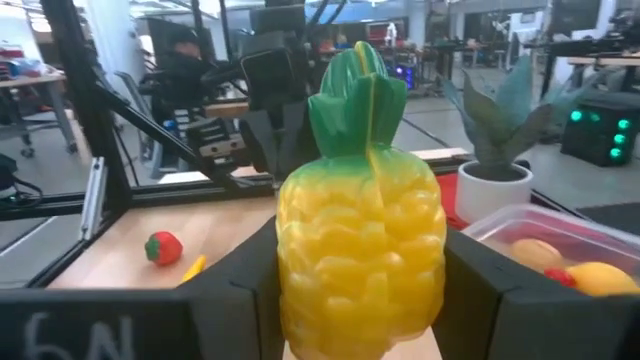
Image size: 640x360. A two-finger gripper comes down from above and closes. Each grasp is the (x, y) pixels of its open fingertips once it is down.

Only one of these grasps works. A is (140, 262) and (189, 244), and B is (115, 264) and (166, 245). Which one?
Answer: A

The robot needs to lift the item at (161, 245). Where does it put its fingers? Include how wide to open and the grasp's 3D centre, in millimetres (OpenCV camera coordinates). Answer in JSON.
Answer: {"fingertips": [[141, 258], [189, 248]], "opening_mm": 63, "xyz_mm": [-214, 108, 450]}

